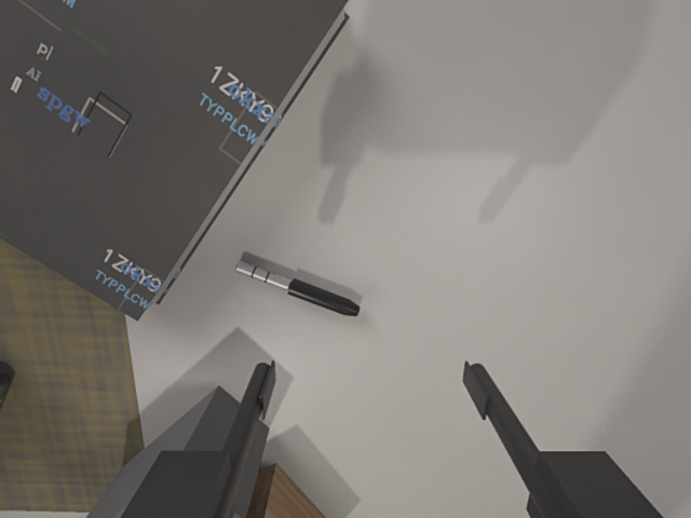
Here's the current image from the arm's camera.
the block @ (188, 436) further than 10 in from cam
No.
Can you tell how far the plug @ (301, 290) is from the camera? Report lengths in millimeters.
Approximately 178 mm.
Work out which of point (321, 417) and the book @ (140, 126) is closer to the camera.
The book @ (140, 126).
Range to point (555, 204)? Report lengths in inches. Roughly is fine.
Approximately 7 in.
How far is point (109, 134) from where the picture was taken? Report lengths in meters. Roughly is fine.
Approximately 0.14 m.
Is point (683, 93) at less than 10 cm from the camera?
No.
